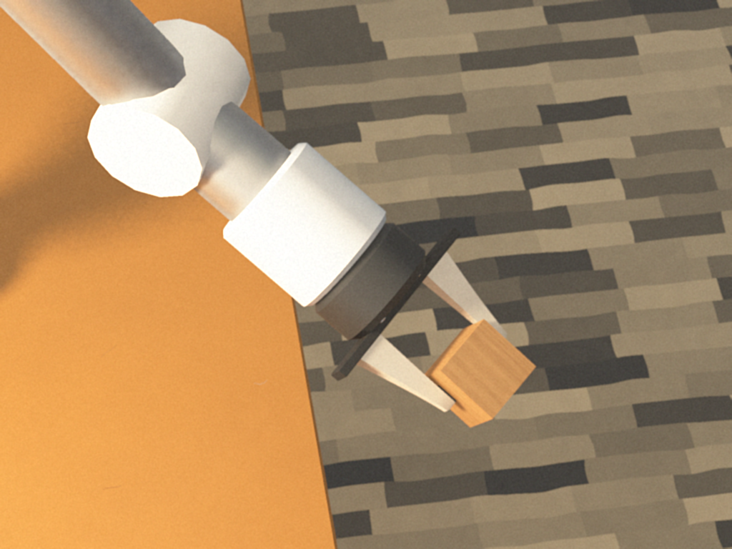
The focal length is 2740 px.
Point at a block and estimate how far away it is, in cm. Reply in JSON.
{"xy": [480, 372], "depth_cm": 158.9}
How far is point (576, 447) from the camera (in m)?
2.649
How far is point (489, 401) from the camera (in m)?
1.588
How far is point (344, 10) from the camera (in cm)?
303.1
